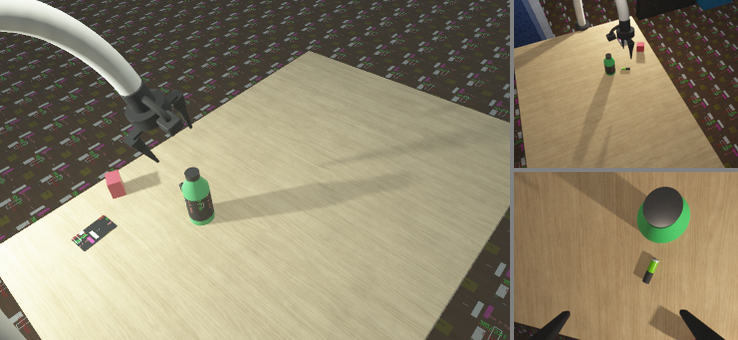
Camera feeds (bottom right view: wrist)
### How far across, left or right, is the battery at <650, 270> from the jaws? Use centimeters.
4.8 cm right.

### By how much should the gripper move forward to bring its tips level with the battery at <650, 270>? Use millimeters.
119 mm.

